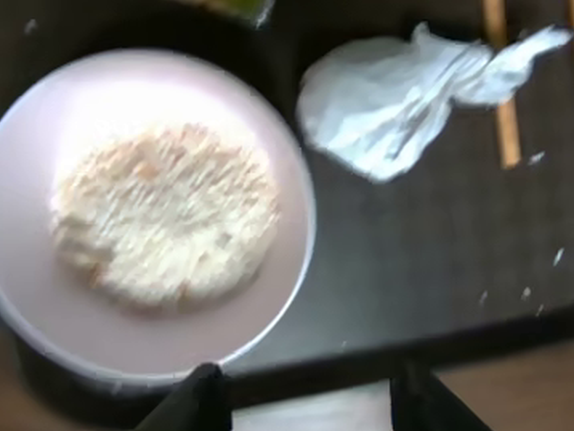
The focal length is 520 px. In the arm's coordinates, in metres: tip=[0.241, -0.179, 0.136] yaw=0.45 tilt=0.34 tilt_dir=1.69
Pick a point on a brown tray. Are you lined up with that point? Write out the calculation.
Brown tray: at (438, 287)
Spot straight below the gripper: (267, 242)
Error right in the image: about 0.082 m
Error up in the image: about -0.025 m
Image right, in the arm's axes = (cos(yaw), sin(yaw)) = (cos(0.45), sin(0.45)) = (0.900, 0.435)
Image up, in the arm's axes = (-sin(yaw), cos(yaw)) = (-0.435, 0.900)
Move = error right * image right + error up * image up = 0.082 * (0.900, 0.435) + (-0.025) * (-0.435, 0.900) = (0.085, 0.013) m
New position = tip + move = (0.241, -0.179) + (0.085, 0.013) = (0.326, -0.166) m
Distance to move = sqrt(0.085^2 + 0.013^2) = 0.086 m
Lined up (within 0.02 m)? 0.086 >= 0.02, so no
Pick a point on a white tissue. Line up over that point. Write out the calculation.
White tissue: at (382, 87)
Spot straight below the gripper: (267, 242)
Error right in the image: about 0.045 m
Error up in the image: about 0.065 m
Image right, in the arm's axes = (cos(yaw), sin(yaw)) = (cos(0.45), sin(0.45)) = (0.900, 0.435)
Image up, in the arm's axes = (-sin(yaw), cos(yaw)) = (-0.435, 0.900)
Move = error right * image right + error up * image up = 0.045 * (0.900, 0.435) + 0.065 * (-0.435, 0.900) = (0.012, 0.078) m
New position = tip + move = (0.241, -0.179) + (0.012, 0.078) = (0.253, -0.101) m
Distance to move = sqrt(0.012^2 + 0.078^2) = 0.079 m
Already lined up (within 0.02 m)? 0.079 >= 0.02, so no
